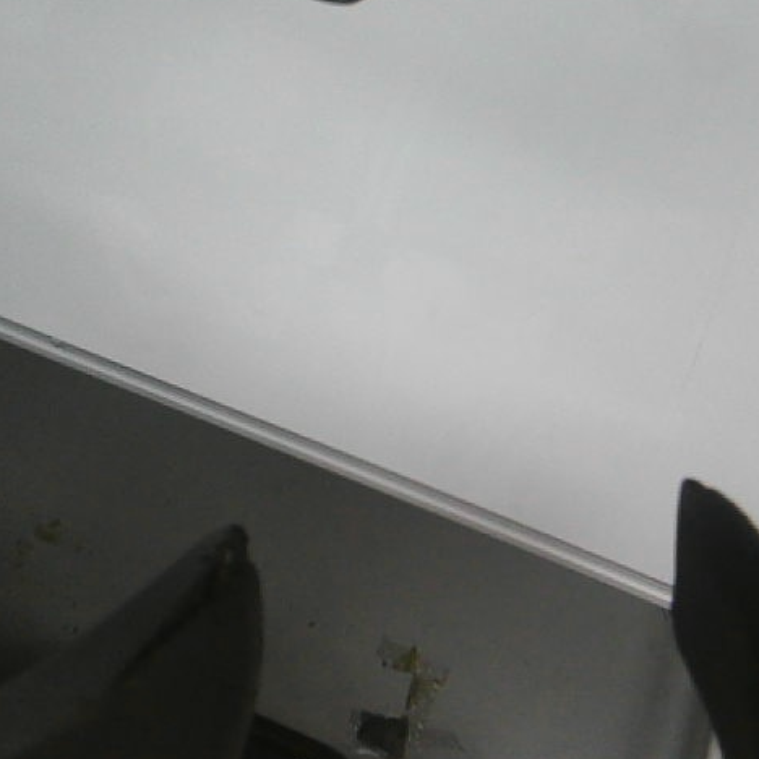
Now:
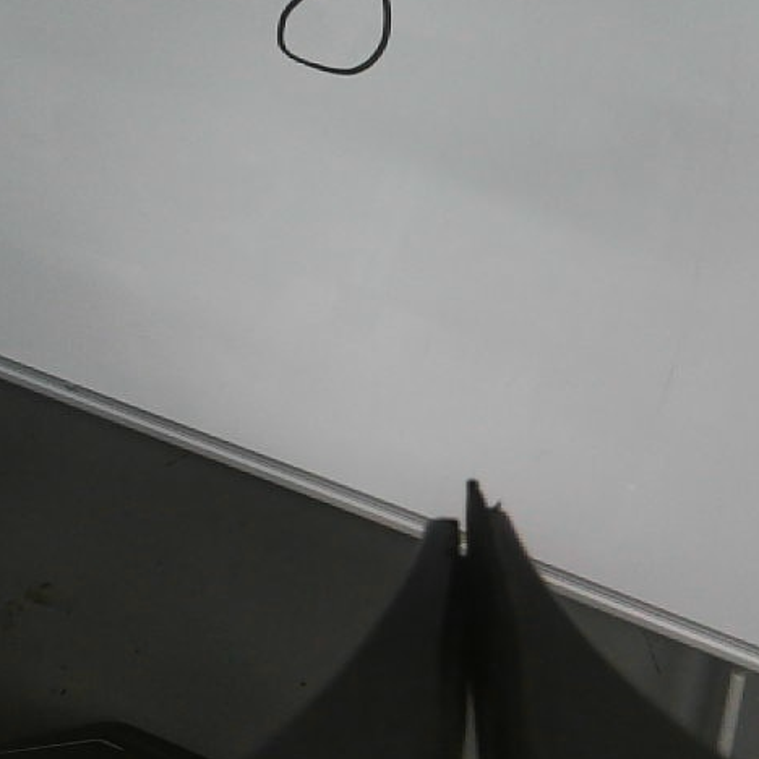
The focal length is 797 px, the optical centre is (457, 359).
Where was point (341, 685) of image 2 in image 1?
on the gripper
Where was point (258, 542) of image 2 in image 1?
[266, 484]
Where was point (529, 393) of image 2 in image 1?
[543, 362]
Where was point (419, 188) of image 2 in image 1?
[425, 138]
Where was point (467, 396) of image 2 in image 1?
[477, 364]
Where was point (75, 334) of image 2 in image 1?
[59, 287]
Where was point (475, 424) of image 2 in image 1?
[485, 393]
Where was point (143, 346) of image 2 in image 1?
[131, 301]
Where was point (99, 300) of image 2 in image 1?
[83, 252]
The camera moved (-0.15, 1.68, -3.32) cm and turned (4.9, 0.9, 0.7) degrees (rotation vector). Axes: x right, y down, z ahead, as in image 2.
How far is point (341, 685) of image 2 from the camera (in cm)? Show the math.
In image 1: it moves with the camera, so can't triangulate
Depth by eye ≈ 7.3 cm
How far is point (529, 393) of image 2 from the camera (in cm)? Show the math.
In image 1: (543, 362)
Lens distortion: small
Without the rotation = (543, 362) rotated by (-4.9, -0.9, -0.7) degrees = (531, 429)
Parallax in y = 429 − 393 = 36 px
Pixels from centre = 429 − 359 = 70 px
Depth = (focal length × move down − pixels from centre × move ahead) / parallax = (797 × 1.68 − 70 × (-3.32)) / 36 = (1338.96 − (-232.4)) / 36 = 1571.36 / 36 = 43.6 cm
